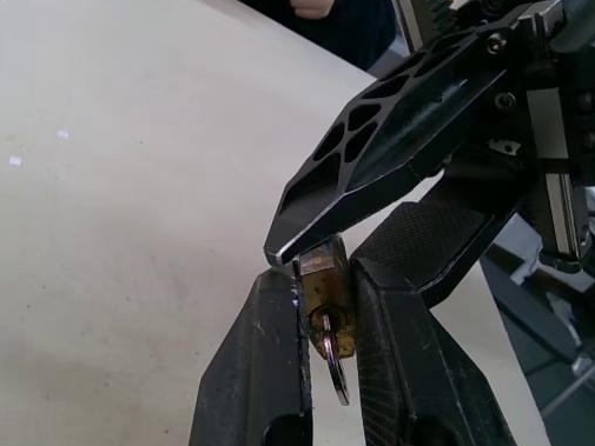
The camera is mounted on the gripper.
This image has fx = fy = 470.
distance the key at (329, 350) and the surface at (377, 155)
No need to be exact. 41 mm
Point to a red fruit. The camera can't see the red fruit from here.
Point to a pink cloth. I can't answer that: there isn't a pink cloth in the photo.
